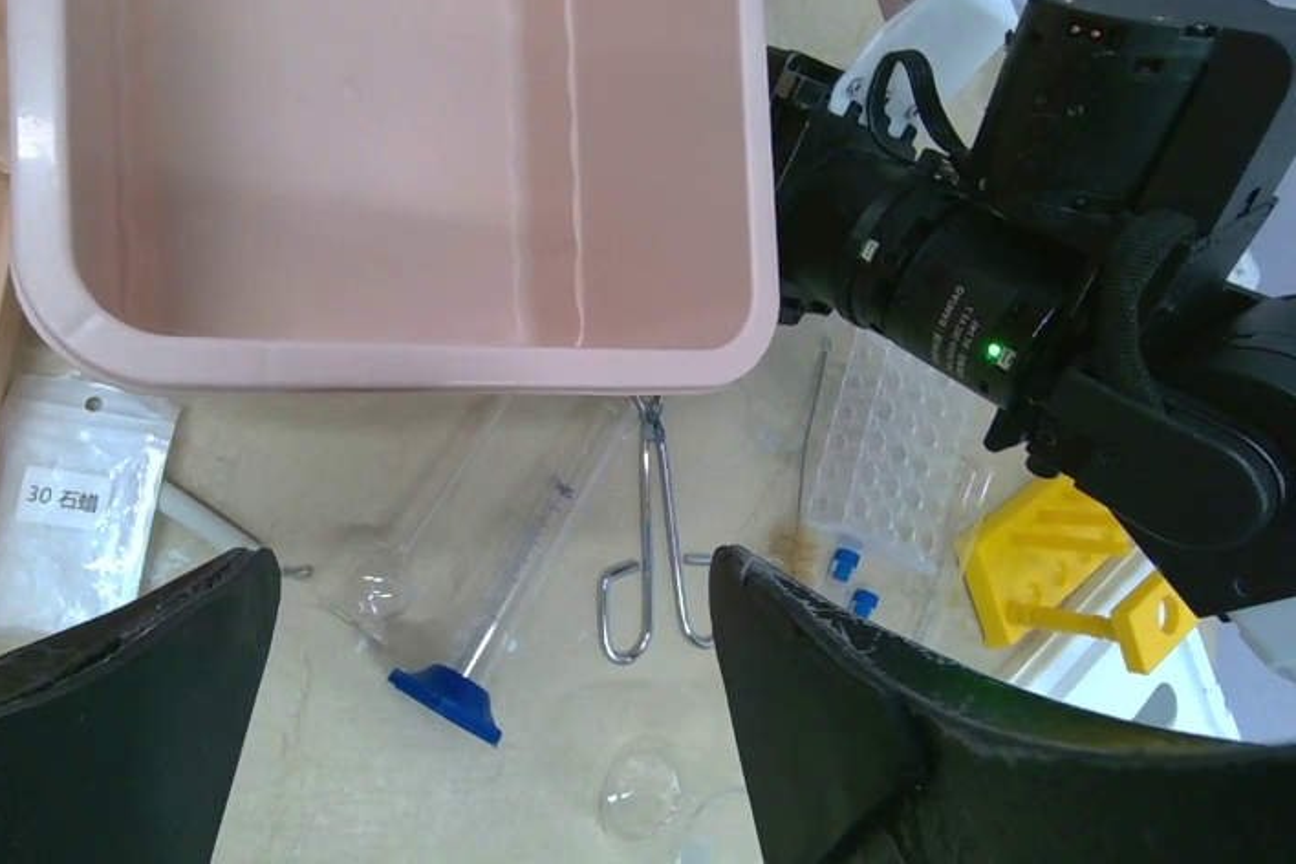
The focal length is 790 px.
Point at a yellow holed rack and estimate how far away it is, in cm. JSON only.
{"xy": [1051, 535], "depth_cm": 51.8}
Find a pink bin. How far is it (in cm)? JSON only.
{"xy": [372, 185], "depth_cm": 34.7}
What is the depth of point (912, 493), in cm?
48.4
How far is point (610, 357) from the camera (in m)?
0.23
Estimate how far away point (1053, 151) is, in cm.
21.1
